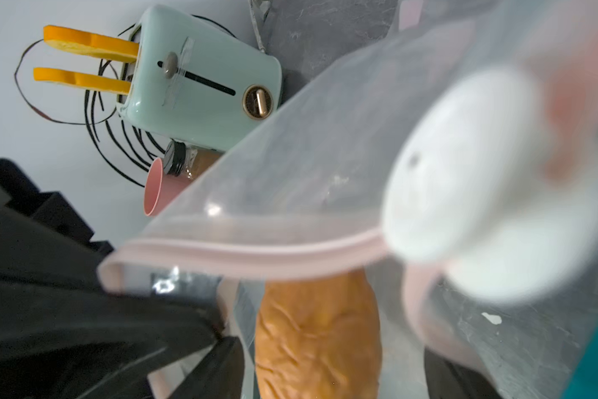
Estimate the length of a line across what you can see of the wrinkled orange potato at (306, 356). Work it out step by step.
Real size ≈ 5.1 cm
Edge pixels: (255, 356), (381, 356)
Size in pixels = 381 − 255 = 126 px
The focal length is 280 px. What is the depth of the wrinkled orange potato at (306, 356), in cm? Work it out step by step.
Depth = focal length × real size / size in pixels = 280 × 5.1 / 126 = 11.3 cm
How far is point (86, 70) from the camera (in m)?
0.422
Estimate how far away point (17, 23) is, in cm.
36.5
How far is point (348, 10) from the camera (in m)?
0.326
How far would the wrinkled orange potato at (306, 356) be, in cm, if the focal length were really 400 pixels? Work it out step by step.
Depth = focal length × real size / size in pixels = 400 × 5.1 / 126 = 16.2 cm
